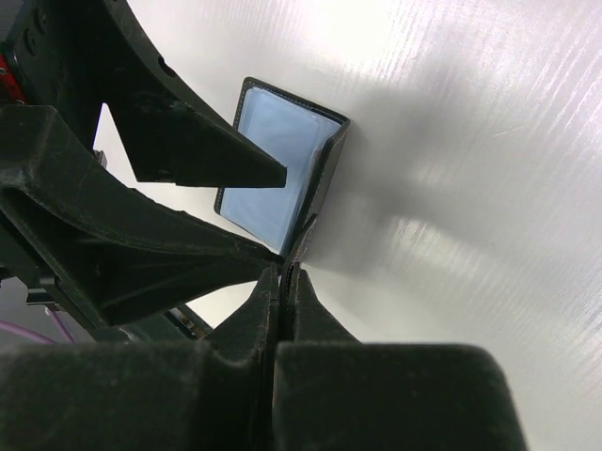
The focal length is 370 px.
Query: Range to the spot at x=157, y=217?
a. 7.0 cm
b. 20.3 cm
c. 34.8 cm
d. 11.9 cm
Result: d
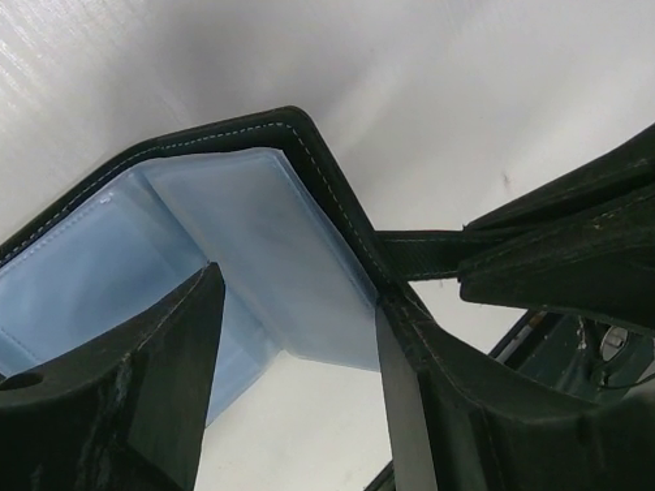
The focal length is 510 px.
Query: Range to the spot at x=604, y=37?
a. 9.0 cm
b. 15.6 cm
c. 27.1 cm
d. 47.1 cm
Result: c
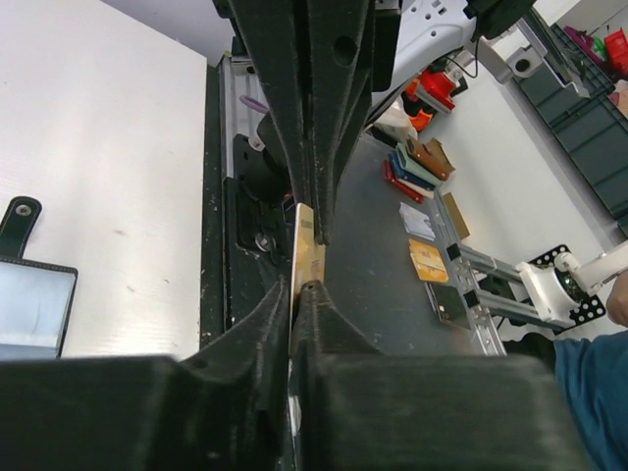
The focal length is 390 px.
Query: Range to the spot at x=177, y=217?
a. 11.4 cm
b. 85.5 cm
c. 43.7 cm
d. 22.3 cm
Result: c
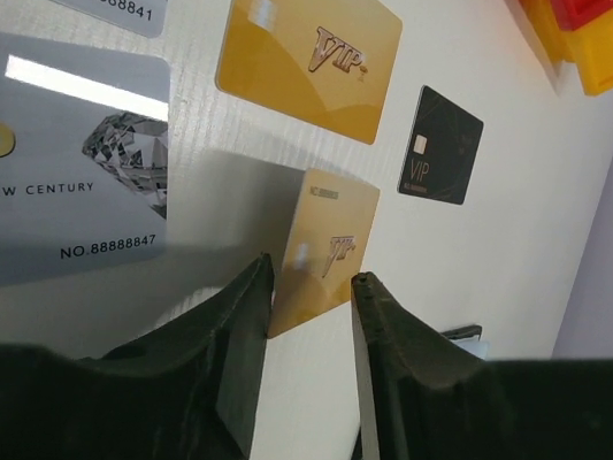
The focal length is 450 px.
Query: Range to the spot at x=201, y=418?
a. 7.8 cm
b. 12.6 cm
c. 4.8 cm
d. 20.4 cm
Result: a
